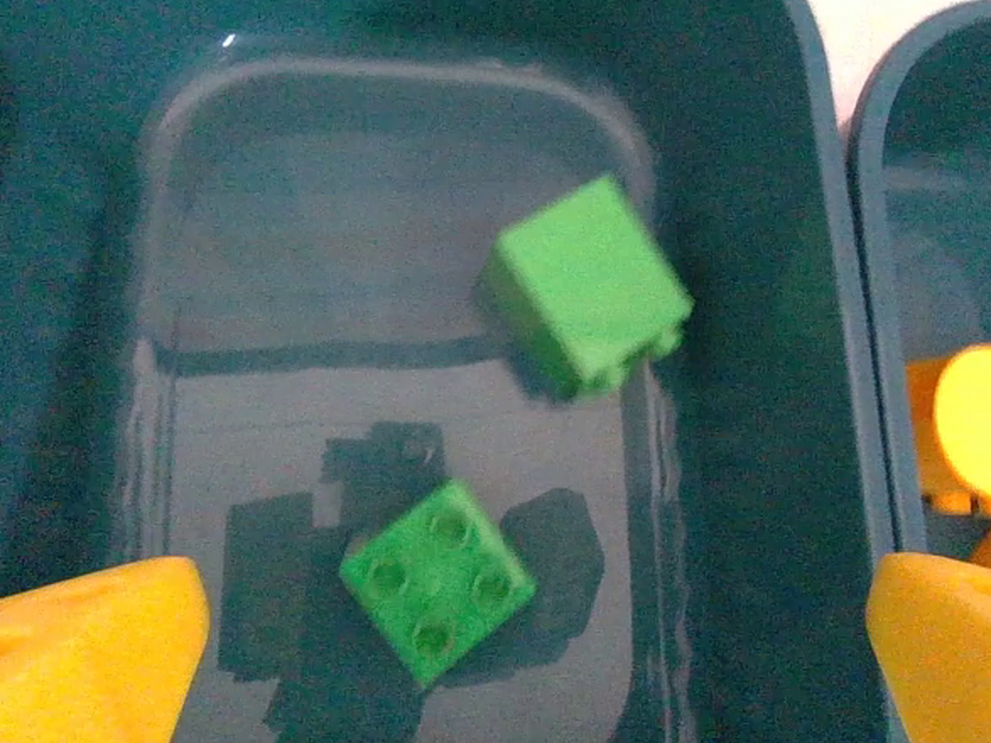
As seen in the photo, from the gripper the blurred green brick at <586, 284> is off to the right.
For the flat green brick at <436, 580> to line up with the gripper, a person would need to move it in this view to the right.
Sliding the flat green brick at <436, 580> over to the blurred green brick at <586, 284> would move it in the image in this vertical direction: up.
